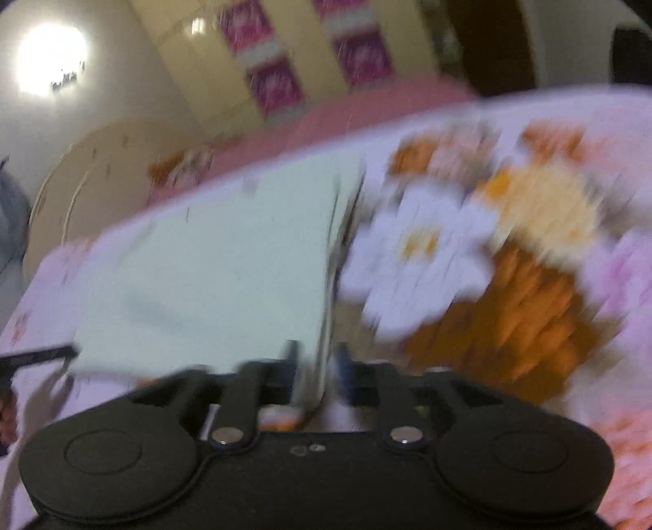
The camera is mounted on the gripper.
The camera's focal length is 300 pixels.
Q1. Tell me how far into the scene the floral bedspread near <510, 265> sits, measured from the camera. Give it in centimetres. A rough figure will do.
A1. 17 cm

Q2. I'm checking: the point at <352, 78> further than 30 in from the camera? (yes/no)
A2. yes

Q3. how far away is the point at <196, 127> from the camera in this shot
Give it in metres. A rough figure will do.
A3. 2.43 m

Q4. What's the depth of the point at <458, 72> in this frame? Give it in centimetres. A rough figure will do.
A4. 224 cm

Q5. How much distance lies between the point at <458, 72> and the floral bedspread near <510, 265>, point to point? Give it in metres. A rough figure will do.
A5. 3.15 m

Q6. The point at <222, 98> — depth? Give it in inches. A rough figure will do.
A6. 90 in

